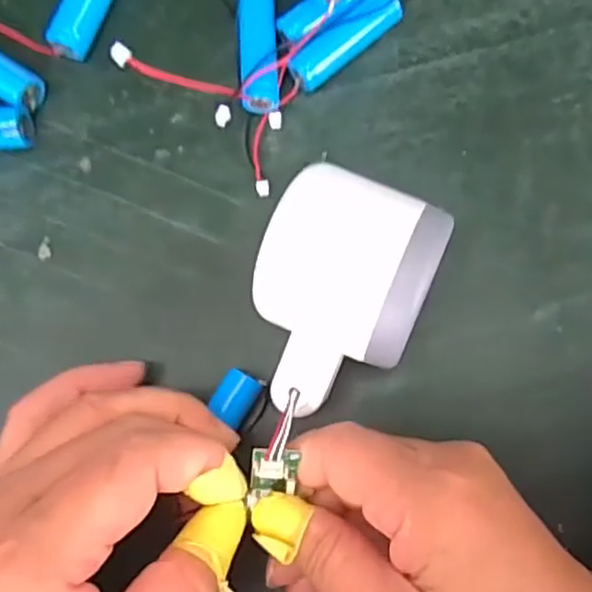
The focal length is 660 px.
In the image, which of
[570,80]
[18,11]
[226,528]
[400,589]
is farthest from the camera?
[18,11]

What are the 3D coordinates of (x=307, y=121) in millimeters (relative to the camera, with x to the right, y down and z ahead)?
(7, -70, 275)

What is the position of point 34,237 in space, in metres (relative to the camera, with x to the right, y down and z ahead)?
(-0.097, -0.021, 0.279)

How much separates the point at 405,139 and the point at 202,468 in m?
0.153

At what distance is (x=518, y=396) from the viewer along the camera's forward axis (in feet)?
0.823

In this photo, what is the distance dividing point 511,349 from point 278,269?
0.335 feet

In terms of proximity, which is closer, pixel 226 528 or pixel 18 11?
pixel 226 528

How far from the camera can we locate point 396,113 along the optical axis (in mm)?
273

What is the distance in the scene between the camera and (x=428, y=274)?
0.205m

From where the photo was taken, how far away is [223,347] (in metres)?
0.271

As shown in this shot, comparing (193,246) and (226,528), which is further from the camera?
(193,246)

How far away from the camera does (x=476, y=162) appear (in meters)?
0.266

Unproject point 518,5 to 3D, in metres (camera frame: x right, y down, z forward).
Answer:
(0.096, -0.124, 0.276)

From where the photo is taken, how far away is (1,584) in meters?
0.171

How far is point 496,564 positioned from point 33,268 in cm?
20.4

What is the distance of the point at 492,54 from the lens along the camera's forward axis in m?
0.274

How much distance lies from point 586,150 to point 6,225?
0.759 feet

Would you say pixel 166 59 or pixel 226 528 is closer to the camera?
pixel 226 528

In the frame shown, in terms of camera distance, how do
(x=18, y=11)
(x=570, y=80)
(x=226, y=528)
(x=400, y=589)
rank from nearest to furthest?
(x=400, y=589), (x=226, y=528), (x=570, y=80), (x=18, y=11)

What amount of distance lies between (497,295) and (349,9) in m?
0.127

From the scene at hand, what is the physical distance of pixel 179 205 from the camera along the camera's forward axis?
27.5 centimetres

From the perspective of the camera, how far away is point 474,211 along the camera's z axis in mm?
262

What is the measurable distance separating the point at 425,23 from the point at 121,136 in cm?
13.3
